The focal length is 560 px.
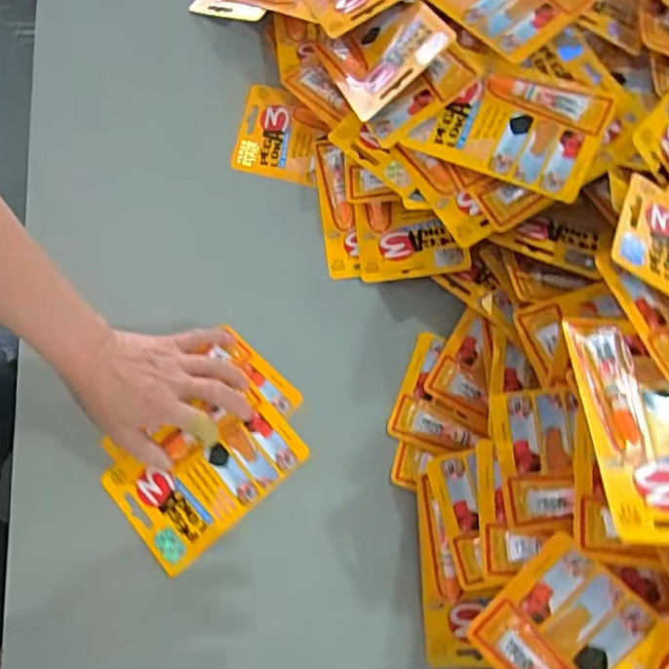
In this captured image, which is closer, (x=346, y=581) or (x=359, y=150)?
(x=346, y=581)

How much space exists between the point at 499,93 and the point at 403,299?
0.681 feet

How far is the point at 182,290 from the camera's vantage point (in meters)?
0.981

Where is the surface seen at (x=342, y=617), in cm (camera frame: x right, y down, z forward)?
(0.6, 24.4, 49.2)

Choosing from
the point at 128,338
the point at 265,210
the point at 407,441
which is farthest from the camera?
the point at 265,210

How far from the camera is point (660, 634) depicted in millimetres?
374

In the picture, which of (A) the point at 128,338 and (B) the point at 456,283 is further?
(B) the point at 456,283

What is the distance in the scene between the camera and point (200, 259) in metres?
0.963

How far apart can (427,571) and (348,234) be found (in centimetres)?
32.7

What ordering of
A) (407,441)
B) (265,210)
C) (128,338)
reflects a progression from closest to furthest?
(128,338) → (407,441) → (265,210)

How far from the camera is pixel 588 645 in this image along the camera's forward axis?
0.417 m

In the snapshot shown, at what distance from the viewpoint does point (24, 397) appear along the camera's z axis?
51.2 centimetres

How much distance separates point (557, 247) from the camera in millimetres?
526

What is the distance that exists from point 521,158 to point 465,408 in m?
0.233

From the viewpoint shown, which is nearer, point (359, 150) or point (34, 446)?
point (34, 446)

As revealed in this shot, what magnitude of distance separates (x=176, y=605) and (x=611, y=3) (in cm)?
66.7

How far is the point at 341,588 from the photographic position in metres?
0.495

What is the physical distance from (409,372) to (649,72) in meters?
0.350

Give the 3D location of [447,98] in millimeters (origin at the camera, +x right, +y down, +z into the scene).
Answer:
(101, -216, 510)

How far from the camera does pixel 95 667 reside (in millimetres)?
454

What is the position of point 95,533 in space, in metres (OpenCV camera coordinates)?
(-0.210, 0.174, 0.476)

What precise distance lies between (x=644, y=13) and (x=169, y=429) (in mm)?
565

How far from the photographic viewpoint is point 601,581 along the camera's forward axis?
1.392ft
